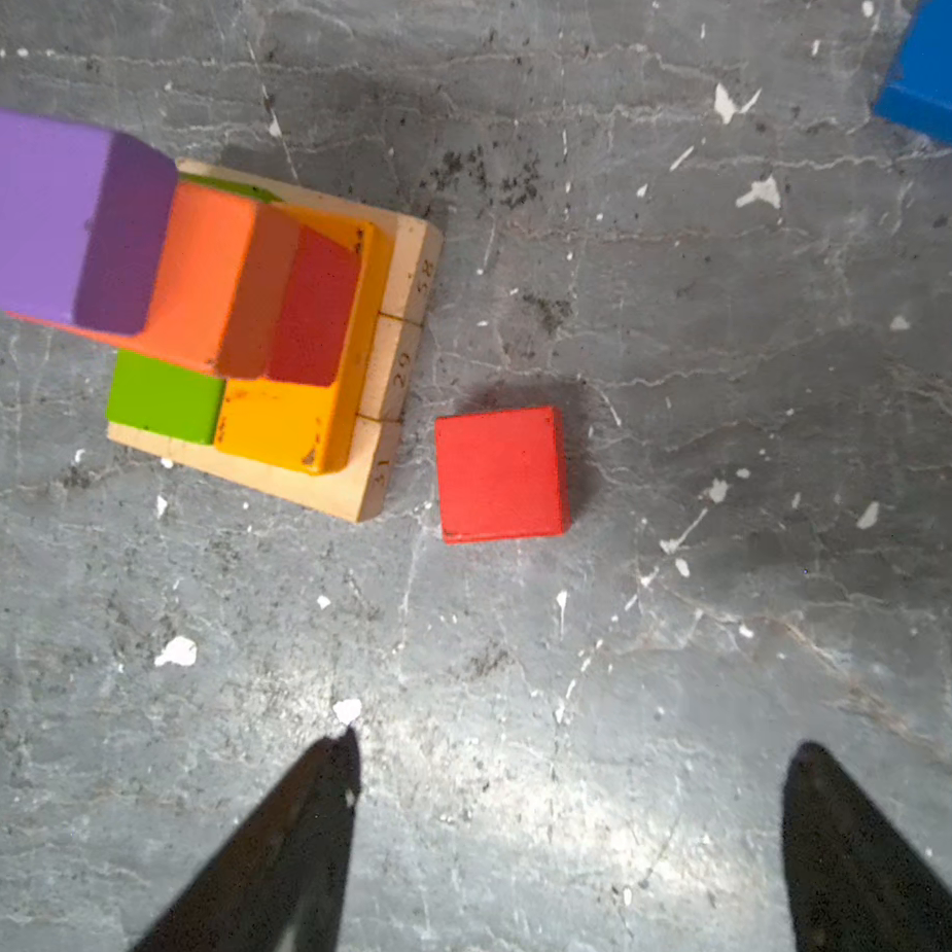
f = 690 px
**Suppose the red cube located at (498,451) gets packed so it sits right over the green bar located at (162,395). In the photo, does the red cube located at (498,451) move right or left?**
left

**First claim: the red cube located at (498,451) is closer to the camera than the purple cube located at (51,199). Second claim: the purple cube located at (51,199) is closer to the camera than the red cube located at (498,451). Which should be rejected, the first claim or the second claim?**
the first claim

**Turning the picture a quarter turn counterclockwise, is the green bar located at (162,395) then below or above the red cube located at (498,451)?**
below

